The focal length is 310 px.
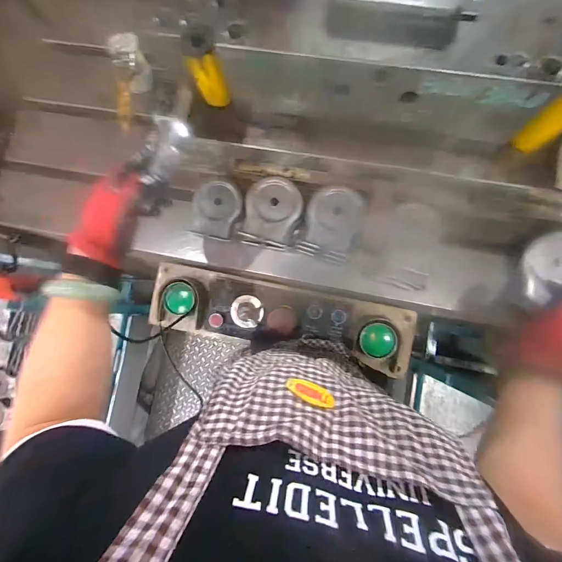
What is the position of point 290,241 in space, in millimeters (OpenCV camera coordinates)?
(18, -73, 572)

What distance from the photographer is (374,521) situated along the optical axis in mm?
199

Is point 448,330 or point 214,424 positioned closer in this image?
point 214,424

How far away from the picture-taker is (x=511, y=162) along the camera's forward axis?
1.565ft

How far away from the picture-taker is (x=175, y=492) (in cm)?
18.9

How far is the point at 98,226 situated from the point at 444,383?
3.282 ft

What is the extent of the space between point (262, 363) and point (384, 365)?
33.3 cm

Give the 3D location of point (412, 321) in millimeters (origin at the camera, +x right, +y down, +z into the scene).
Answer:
(265, 81, 613)

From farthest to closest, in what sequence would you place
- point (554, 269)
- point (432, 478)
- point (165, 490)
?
point (554, 269) → point (432, 478) → point (165, 490)

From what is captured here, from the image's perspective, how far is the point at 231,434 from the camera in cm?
22.9

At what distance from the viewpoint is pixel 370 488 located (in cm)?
22.4

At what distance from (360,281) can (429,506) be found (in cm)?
44.1

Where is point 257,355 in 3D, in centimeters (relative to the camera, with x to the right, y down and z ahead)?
(-2.9, 9.1, 37.1)

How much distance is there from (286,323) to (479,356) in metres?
0.62

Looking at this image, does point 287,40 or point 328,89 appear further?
point 328,89

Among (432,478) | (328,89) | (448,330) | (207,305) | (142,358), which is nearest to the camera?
(432,478)

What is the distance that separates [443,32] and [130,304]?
1.10m

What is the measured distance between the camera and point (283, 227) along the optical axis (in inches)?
21.30

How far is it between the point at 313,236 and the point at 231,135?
22.5 cm

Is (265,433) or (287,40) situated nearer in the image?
(265,433)

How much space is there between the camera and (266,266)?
0.62 m

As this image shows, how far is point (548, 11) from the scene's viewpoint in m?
0.32

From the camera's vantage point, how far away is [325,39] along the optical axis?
340 millimetres
